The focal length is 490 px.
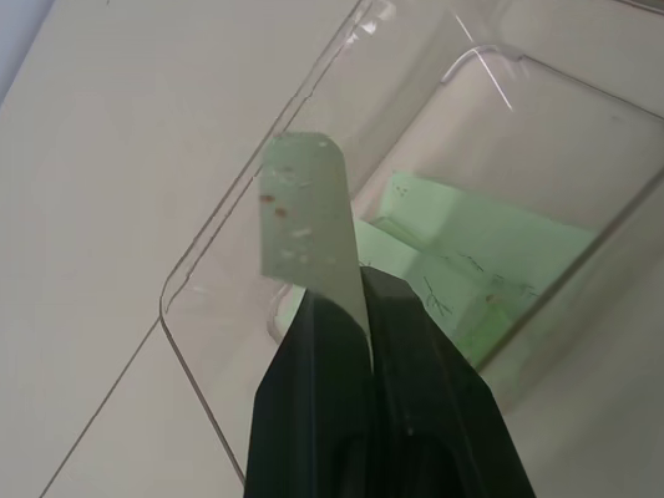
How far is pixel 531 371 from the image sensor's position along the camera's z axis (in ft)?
0.482

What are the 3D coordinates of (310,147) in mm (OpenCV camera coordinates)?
(-4, -18, 87)

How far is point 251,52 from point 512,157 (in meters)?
0.169

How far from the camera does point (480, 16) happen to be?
0.189m

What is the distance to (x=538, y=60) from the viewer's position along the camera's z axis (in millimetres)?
172

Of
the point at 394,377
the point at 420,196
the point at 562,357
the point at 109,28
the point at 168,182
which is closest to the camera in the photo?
the point at 394,377

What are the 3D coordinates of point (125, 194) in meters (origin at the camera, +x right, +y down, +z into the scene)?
(-0.138, -0.036, 0.321)

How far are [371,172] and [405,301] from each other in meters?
0.135

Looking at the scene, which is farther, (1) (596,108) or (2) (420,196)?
(2) (420,196)

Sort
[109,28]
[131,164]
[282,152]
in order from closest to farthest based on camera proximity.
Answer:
[282,152], [131,164], [109,28]

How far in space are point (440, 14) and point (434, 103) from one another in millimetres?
40

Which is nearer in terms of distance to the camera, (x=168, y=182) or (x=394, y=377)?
(x=394, y=377)

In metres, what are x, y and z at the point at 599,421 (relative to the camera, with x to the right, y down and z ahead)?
(0.071, 0.046, 0.133)

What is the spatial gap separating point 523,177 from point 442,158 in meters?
0.032

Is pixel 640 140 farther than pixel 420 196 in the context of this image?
No

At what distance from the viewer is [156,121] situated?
1.043ft

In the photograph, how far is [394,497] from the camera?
63mm

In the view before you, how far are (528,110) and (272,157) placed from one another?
0.389 ft

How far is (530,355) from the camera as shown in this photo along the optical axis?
14.8 centimetres

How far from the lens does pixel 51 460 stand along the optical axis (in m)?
0.317

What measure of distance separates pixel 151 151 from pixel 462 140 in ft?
0.699

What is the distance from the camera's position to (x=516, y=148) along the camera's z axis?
0.557ft

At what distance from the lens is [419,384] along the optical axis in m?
0.064
